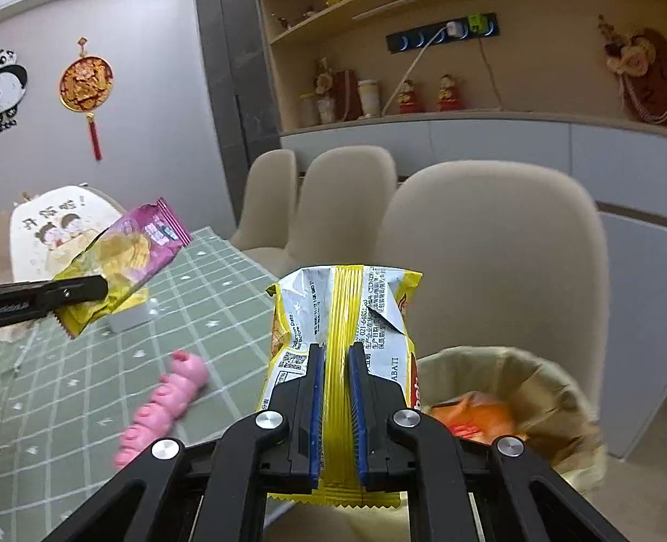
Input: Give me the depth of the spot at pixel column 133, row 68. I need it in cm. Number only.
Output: 158.6
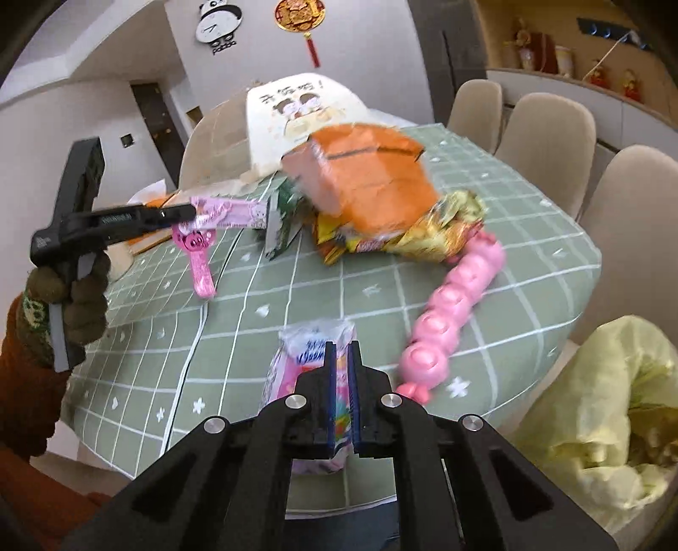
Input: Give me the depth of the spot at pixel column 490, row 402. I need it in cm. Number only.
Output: 13.6
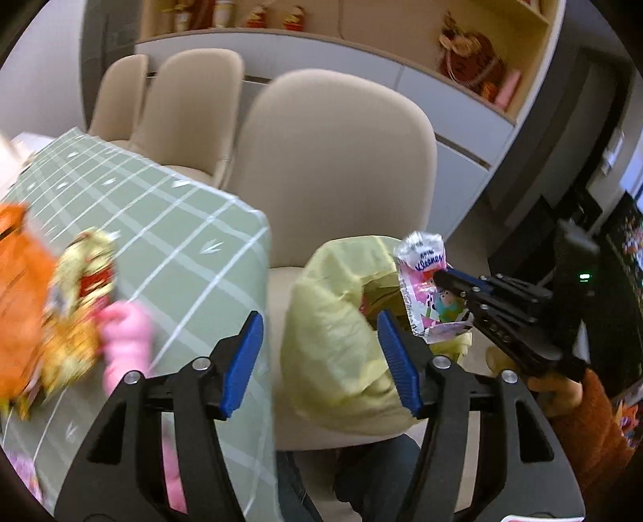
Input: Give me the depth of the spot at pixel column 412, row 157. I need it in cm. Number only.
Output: 43.8
